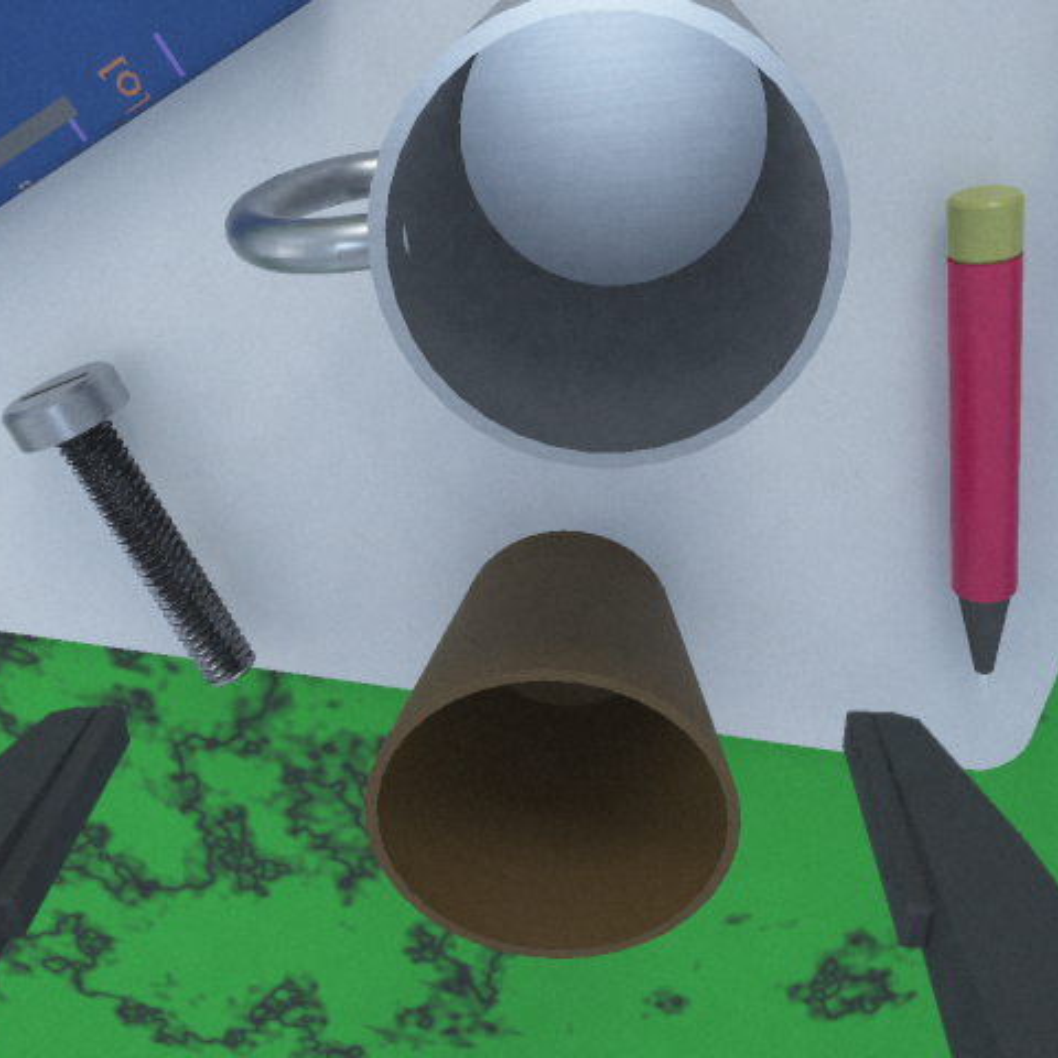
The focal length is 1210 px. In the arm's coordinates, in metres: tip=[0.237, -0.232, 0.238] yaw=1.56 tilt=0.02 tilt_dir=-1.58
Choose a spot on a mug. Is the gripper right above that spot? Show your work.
Mug: at (587, 228)
Spot straight below the gripper: (571, 207)
Error right in the image ~ 0.004 m
Error up in the image ~ -0.005 m
Image right, in the arm's axes = (cos(yaw), sin(yaw)) = (cos(1.56), sin(1.56)) = (0.011, 1.000)
Image up, in the arm's axes = (-sin(yaw), cos(yaw)) = (-1.000, 0.011)
Move = error right * image right + error up * image up = 0.004 * (0.011, 1.000) + (-0.005) * (-1.000, 0.011) = (0.005, 0.004) m
Goal = tip + move = (0.237, -0.232) + (0.005, 0.004) = (0.242, -0.228) m
Distance to move = sqrt(0.005**2 + 0.004**2) = 0.006 m
Lined up (within 0.02 m)? 0.006 < 0.02, so yes
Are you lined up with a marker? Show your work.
Marker: at (984, 408)
Spot straight below the gripper: (571, 207)
Error right in the image ~ 0.103 m
Error up in the image ~ -0.046 m
Image right, in the arm's axes = (cos(yaw), sin(yaw)) = (cos(1.56), sin(1.56)) = (0.011, 1.000)
Image up, in the arm's axes = (-sin(yaw), cos(yaw)) = (-1.000, 0.011)
Move = error right * image right + error up * image up = 0.103 * (0.011, 1.000) + (-0.046) * (-1.000, 0.011) = (0.047, 0.102) m
Goal = tip + move = (0.237, -0.232) + (0.047, 0.102) = (0.284, -0.130) m
Distance to move = sqrt(0.047**2 + 0.102**2) = 0.112 m
Lined up (within 0.02 m)? 0.112 >= 0.02, so no
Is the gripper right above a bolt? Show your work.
Bolt: at (131, 510)
Spot straight below the gripper: (571, 207)
Error right in the image ~ -0.116 m
Error up in the image ~ -0.076 m
Image right, in the arm's axes = (cos(yaw), sin(yaw)) = (cos(1.56), sin(1.56)) = (0.011, 1.000)
Image up, in the arm's axes = (-sin(yaw), cos(yaw)) = (-1.000, 0.011)
Move = error right * image right + error up * image up = -0.116 * (0.011, 1.000) + (-0.076) * (-1.000, 0.011) = (0.075, -0.117) m
Goal = tip + move = (0.237, -0.232) + (0.075, -0.117) = (0.312, -0.349) m
Distance to move = sqrt(0.075**2 + (-0.117)**2) = 0.139 m
Lined up (within 0.02 m)? 0.139 >= 0.02, so no
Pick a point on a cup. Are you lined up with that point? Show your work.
Cup: at (556, 765)
Spot straight below the gripper: (571, 207)
Error right in the image ~ -0.004 m
Error up in the image ~ -0.152 m
Image right, in the arm's axes = (cos(yaw), sin(yaw)) = (cos(1.56), sin(1.56)) = (0.011, 1.000)
Image up, in the arm's axes = (-sin(yaw), cos(yaw)) = (-1.000, 0.011)
Move = error right * image right + error up * image up = -0.004 * (0.011, 1.000) + (-0.152) * (-1.000, 0.011) = (0.152, -0.006) m
Goal = tip + move = (0.237, -0.232) + (0.152, -0.006) = (0.389, -0.238) m
Distance to move = sqrt(0.152**2 + (-0.006)**2) = 0.152 m
Lined up (within 0.02 m)? 0.152 >= 0.02, so no
